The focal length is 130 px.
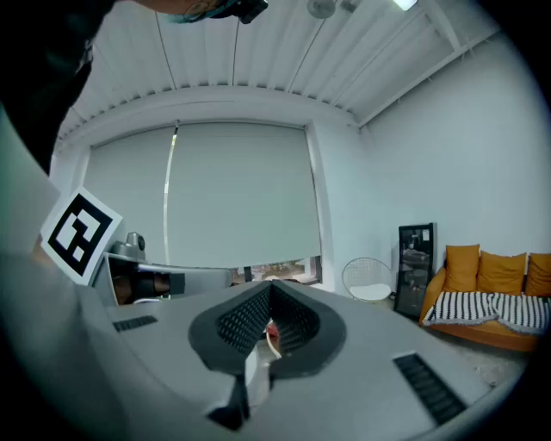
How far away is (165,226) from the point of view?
1.130 metres

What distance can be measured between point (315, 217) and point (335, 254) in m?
0.497

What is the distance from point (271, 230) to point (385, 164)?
6.327 feet

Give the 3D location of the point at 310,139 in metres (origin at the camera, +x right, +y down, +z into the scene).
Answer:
(0.506, -1.101, 1.600)

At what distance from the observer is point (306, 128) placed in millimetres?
1651

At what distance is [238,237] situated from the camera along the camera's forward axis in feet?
4.279

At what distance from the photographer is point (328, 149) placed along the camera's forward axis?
4.874 feet

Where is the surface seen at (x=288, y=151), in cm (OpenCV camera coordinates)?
(19.4, -87.1, 156.0)

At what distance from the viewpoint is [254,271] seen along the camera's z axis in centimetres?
143.2

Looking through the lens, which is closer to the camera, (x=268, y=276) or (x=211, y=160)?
(x=211, y=160)

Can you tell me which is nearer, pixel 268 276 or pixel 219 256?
pixel 219 256

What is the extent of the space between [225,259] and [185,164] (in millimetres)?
1146

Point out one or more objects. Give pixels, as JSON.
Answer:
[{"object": "sofa", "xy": [501, 274]}, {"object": "red book", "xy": [270, 332]}]

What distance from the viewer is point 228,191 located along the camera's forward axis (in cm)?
132.6

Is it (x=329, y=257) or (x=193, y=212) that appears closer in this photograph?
(x=193, y=212)

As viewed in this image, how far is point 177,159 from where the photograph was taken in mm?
1214

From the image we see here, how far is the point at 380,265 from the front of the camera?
1414 millimetres

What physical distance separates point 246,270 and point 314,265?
3.095 ft
